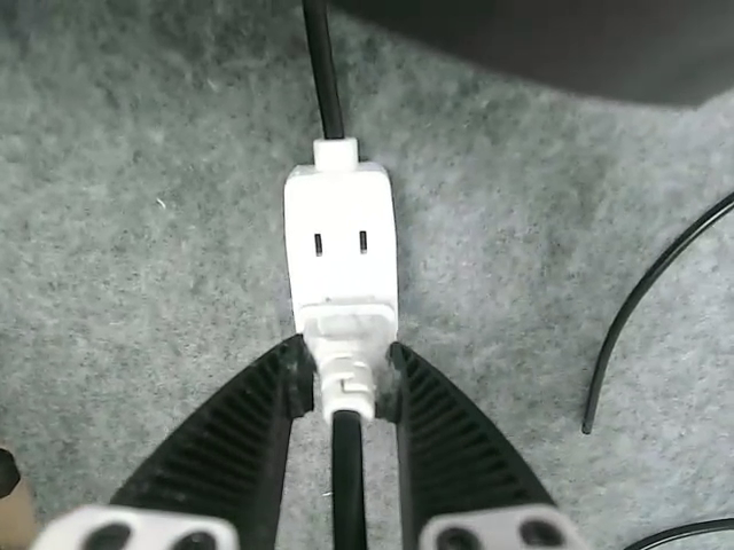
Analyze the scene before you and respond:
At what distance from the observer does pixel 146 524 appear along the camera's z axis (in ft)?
0.234

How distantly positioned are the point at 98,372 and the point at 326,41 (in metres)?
0.126

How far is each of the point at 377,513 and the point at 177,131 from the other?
0.156m

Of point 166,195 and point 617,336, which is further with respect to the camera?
point 617,336

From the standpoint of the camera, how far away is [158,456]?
0.283ft

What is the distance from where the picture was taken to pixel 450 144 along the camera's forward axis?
0.149m

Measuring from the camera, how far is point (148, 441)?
0.182 metres

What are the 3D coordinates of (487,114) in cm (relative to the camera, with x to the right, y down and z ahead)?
(3.2, -4.6, 14.7)

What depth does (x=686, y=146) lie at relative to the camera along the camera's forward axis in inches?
6.09

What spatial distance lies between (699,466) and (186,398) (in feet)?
0.650

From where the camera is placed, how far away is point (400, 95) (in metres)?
0.143

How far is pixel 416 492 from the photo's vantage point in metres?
0.086

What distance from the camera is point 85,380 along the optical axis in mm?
171

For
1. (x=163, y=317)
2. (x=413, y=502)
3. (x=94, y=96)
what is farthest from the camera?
(x=163, y=317)

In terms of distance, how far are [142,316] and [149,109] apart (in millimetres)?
63

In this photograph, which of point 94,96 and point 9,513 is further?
point 9,513

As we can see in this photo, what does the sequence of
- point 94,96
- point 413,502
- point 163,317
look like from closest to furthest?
point 413,502 < point 94,96 < point 163,317

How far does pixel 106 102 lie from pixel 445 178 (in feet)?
0.312

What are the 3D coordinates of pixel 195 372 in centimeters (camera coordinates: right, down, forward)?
(-6.0, 3.2, 17.2)

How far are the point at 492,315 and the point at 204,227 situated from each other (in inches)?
3.76

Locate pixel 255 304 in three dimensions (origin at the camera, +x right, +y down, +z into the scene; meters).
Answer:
(-0.039, 0.009, 0.164)

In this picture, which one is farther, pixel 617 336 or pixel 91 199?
pixel 617 336

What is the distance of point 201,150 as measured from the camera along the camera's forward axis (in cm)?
14.5
